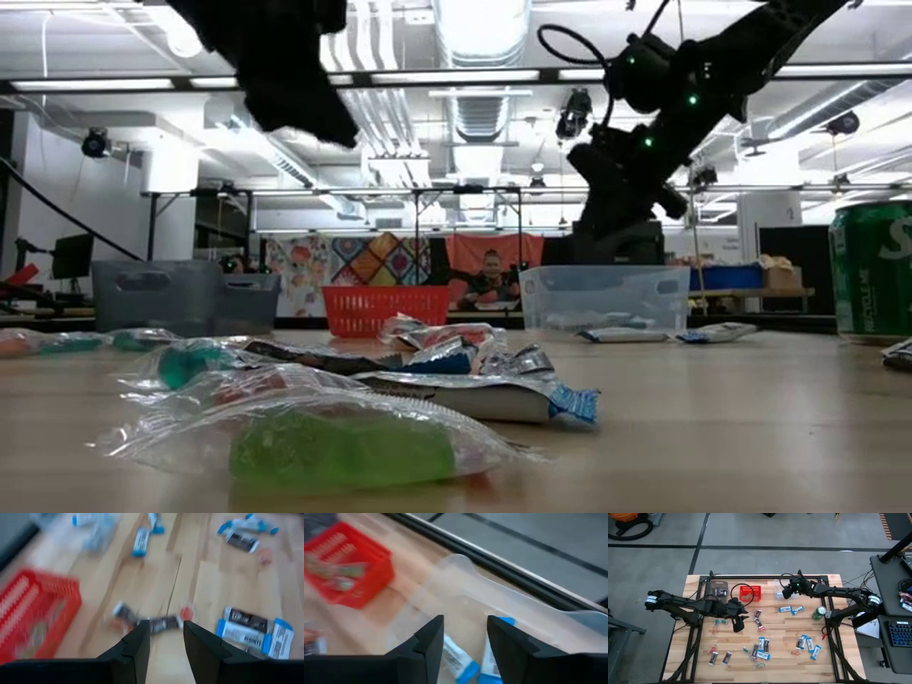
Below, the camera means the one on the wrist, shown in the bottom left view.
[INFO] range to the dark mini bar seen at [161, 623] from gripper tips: 16.3 cm.
